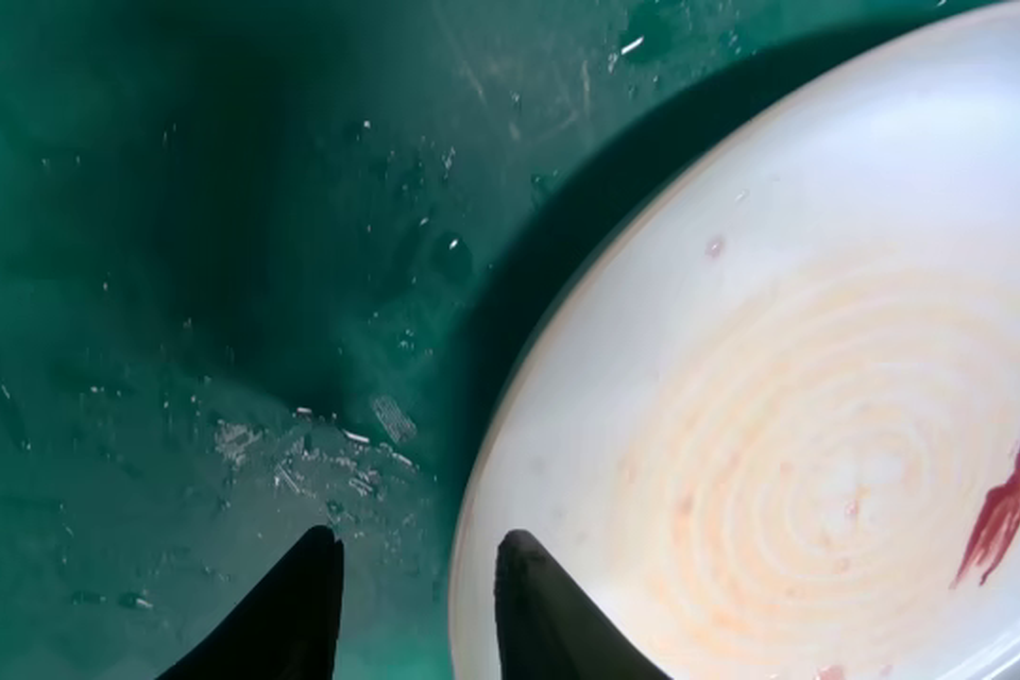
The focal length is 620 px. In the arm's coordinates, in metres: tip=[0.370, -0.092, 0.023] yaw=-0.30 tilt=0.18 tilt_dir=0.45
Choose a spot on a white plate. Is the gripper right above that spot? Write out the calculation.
White plate: pixel (754, 435)
Going straight down, the gripper lands at: (398, 470)
Error right in the picture ≈ 0.074 m
Error up in the picture ≈ 0.004 m
Picture right, in the arm's axes = (cos(yaw), sin(yaw)) = (cos(-0.30), sin(-0.30)) = (0.955, -0.296)
Picture up, in the arm's axes = (-sin(yaw), cos(yaw)) = (0.296, 0.955)
Move = error right × picture right + error up × picture up = 0.074 × (0.955, -0.296) + 0.004 × (0.296, 0.955) = (0.072, -0.018) m
Goal = tip + move = (0.370, -0.092) + (0.072, -0.018) = (0.442, -0.110) m
Distance to move = √(0.072² + (-0.018)²) = 0.074 m
Lined up (within 0.02 m)? 0.074 ≥ 0.02, so no
